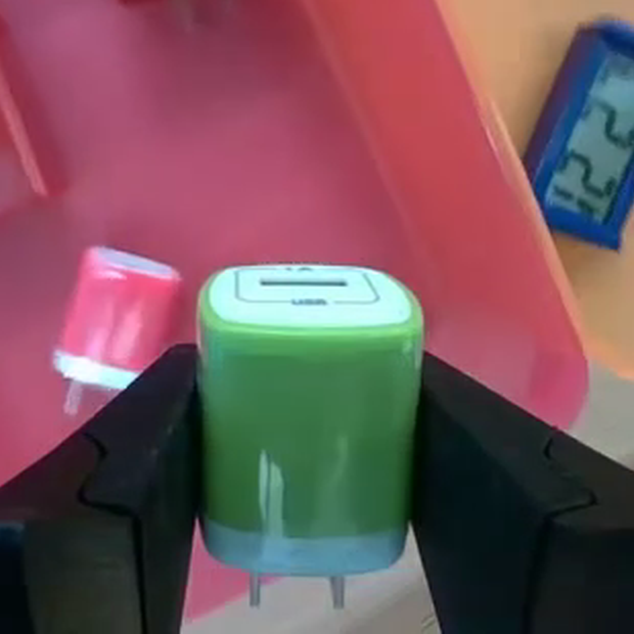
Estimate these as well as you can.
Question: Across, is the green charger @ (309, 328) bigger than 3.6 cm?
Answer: No.

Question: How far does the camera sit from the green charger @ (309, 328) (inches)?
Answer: 3.1 in.

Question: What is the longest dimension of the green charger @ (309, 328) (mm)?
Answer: My estimate is 42 mm.

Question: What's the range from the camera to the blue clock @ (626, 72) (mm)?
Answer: Approximately 197 mm.

